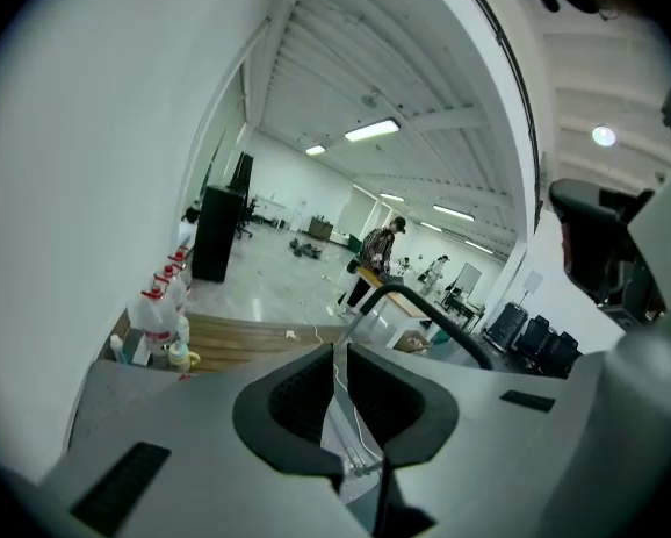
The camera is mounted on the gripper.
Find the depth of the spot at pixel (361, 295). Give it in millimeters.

2583

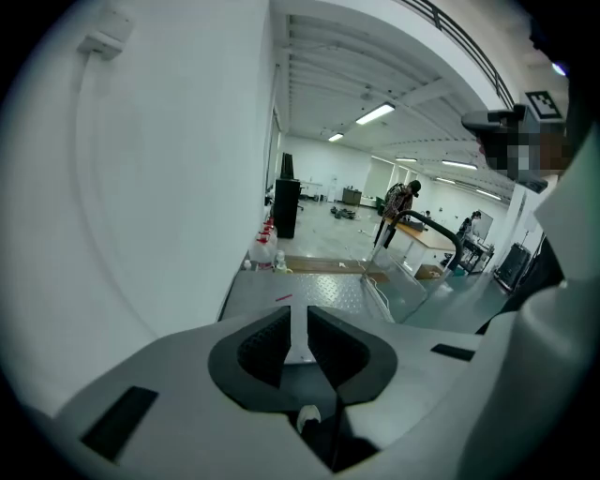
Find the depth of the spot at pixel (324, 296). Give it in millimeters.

927

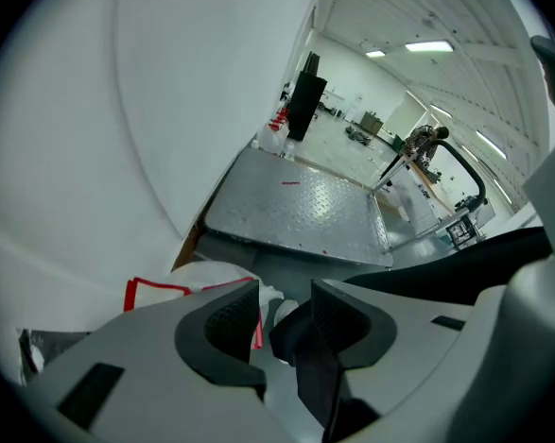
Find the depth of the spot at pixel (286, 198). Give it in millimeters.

746

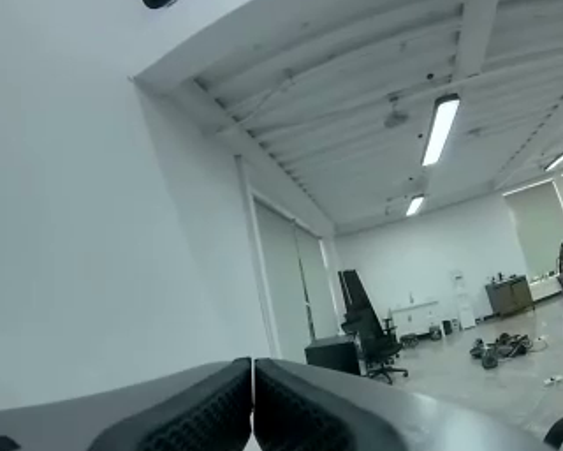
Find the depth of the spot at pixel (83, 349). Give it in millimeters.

636

